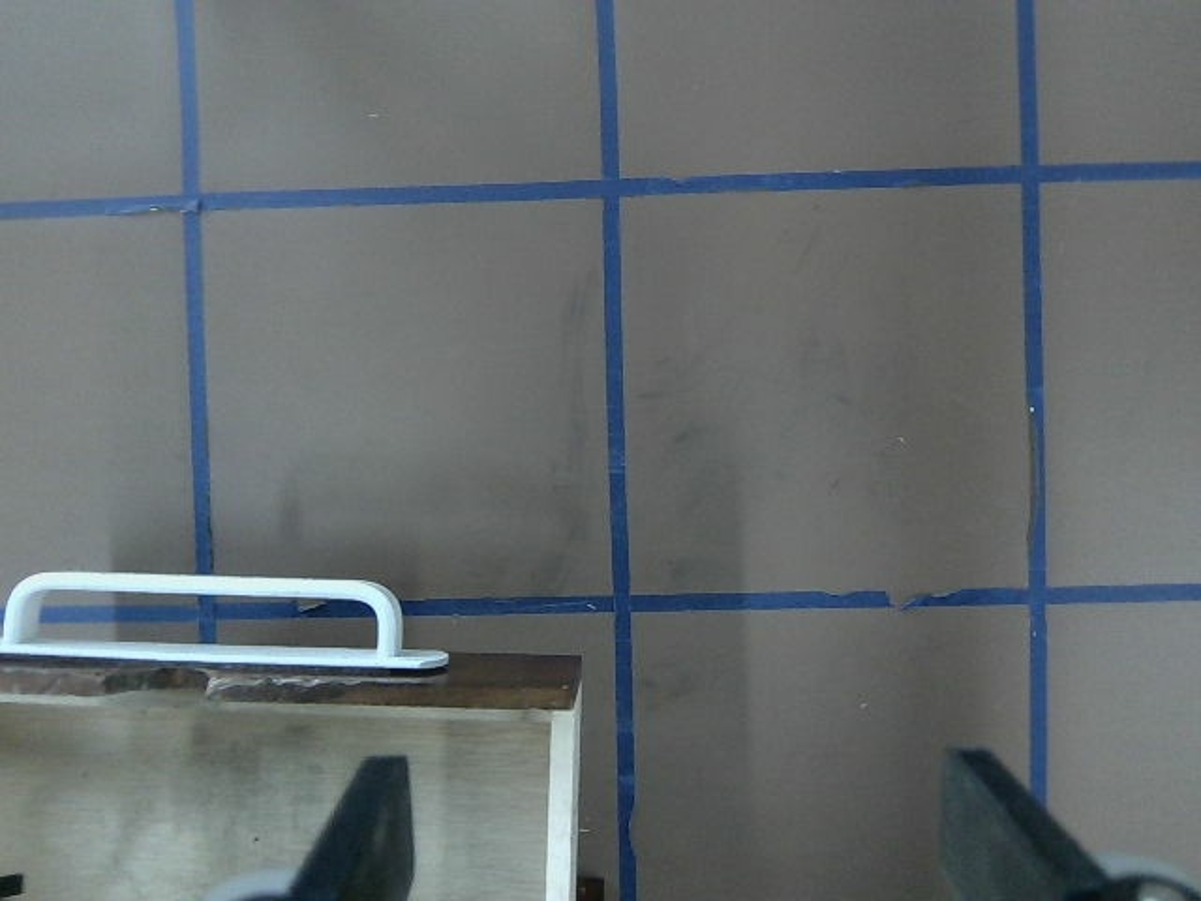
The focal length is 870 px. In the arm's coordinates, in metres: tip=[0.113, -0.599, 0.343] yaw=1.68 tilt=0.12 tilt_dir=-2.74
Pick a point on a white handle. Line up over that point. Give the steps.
White handle: at (23, 614)
Going straight down, the gripper lands at: (648, 562)
Offset right in the picture: about -0.258 m
Offset up in the picture: about -0.001 m
Picture right, in the arm's axes = (cos(yaw), sin(yaw)) = (cos(1.68), sin(1.68)) = (-0.109, 0.994)
Picture up, in the arm's axes = (-sin(yaw), cos(yaw)) = (-0.994, -0.109)
Move = offset right * picture right + offset up * picture up = -0.258 * (-0.109, 0.994) + (-0.001) * (-0.994, -0.109) = (0.029, -0.256) m
Target = tip + move = (0.113, -0.599) + (0.029, -0.256) = (0.142, -0.855) m
Length of the move = sqrt(0.029^2 + (-0.256)^2) = 0.258 m
Lined up before moving (within 0.02 m)? 0.258 >= 0.02, so no
